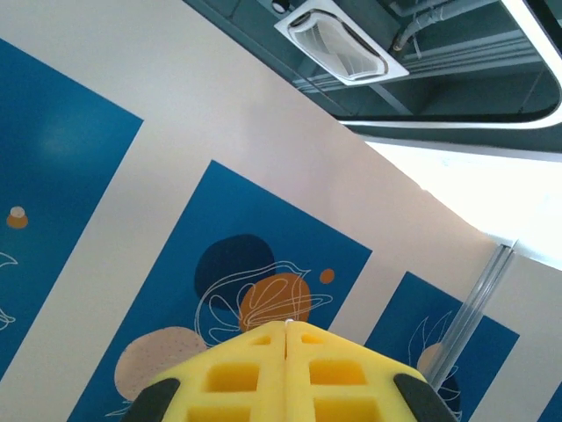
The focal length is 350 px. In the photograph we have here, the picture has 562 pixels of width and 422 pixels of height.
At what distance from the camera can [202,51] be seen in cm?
54.0

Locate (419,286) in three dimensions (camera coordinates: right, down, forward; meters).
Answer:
(0.345, 0.189, 0.862)

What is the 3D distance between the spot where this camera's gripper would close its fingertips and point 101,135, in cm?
52.1

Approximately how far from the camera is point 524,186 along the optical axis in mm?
2129

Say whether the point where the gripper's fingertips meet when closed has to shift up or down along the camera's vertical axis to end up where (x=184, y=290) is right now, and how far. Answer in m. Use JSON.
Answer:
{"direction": "down", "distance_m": 0.110}

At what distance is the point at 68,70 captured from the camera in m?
0.48

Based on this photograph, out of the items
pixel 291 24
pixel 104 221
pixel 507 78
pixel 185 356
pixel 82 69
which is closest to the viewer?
pixel 82 69

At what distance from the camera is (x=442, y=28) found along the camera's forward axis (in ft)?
7.76

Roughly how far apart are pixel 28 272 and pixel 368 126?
9.658 feet

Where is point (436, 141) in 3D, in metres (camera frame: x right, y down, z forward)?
(1.238, -0.545, 2.738)

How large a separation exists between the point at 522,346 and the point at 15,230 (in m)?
1.08

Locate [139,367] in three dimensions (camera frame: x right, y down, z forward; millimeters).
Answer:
(-261, 287, 628)

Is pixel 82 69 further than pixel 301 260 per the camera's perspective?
No

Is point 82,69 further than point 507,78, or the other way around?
point 507,78

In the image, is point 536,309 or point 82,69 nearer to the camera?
point 82,69

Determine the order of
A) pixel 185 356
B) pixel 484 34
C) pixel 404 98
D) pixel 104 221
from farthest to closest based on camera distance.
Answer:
pixel 404 98 > pixel 484 34 > pixel 185 356 > pixel 104 221

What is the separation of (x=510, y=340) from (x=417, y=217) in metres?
0.41

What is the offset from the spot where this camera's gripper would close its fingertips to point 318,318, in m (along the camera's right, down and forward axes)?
(0.080, 0.203, 0.667)

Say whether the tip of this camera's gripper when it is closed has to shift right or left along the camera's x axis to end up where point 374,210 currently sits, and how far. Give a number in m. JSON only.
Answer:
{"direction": "right", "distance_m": 0.200}

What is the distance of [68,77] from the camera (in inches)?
18.89

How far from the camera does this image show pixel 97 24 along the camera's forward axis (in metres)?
0.48

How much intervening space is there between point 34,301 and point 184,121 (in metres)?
0.37

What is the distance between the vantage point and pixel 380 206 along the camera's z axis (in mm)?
753

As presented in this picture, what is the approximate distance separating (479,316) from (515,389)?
0.590 ft

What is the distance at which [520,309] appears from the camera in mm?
863

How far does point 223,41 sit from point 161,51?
0.10 m

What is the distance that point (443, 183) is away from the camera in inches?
103.00
